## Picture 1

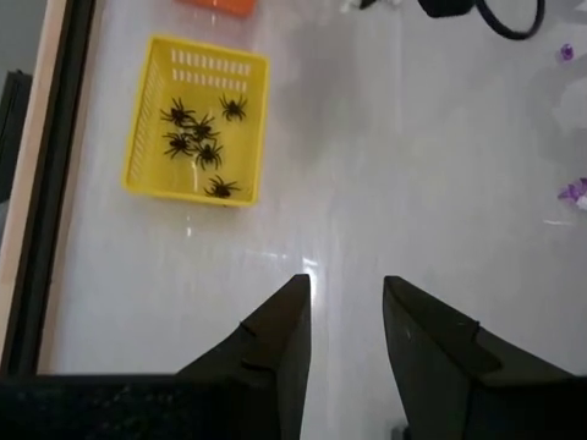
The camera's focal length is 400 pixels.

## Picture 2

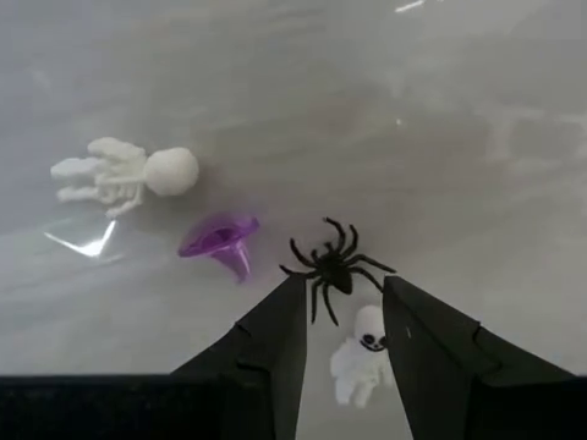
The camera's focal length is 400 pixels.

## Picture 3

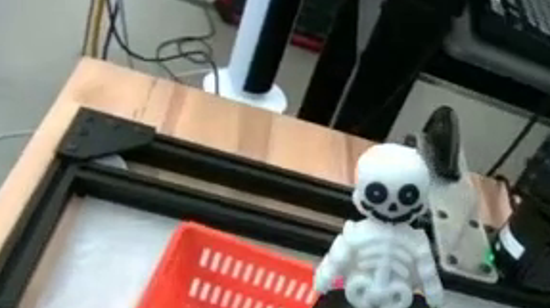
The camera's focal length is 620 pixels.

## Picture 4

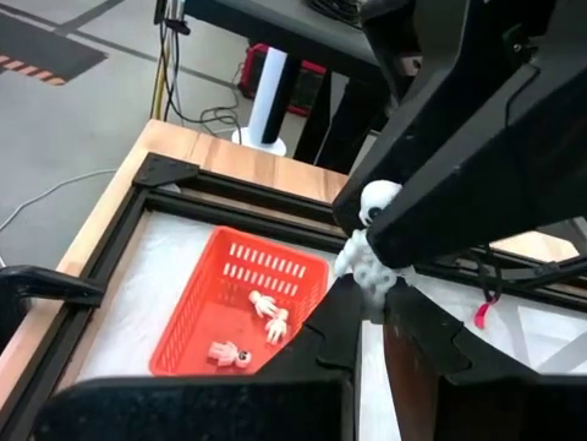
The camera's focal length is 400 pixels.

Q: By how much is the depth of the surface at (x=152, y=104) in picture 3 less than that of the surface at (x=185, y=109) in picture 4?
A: 61.7 inches
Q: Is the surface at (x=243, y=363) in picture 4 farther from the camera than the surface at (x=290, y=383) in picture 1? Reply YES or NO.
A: YES
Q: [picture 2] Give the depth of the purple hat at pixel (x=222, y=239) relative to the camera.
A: 4.6 inches
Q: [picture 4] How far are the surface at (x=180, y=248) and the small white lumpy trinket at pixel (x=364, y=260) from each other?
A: 13.6 inches
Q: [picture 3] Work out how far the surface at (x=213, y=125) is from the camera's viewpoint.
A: 22.0 inches
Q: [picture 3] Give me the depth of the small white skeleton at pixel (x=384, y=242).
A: 3.9 inches
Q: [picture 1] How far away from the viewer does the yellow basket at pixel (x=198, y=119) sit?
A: 16.2 inches
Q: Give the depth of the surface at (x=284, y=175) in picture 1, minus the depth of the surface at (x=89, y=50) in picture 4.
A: -73.9 inches
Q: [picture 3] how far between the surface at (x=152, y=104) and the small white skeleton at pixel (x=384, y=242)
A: 18.9 inches
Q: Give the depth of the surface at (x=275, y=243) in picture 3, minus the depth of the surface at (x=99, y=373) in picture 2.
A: 12.5 inches
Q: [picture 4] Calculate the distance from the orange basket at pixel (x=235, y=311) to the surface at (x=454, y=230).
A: 12.3 inches
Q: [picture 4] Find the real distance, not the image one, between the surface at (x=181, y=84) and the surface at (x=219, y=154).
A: 76.5 inches
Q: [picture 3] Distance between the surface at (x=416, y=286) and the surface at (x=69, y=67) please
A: 79.6 inches
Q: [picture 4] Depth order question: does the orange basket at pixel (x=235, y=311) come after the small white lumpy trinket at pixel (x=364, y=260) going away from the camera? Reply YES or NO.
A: YES
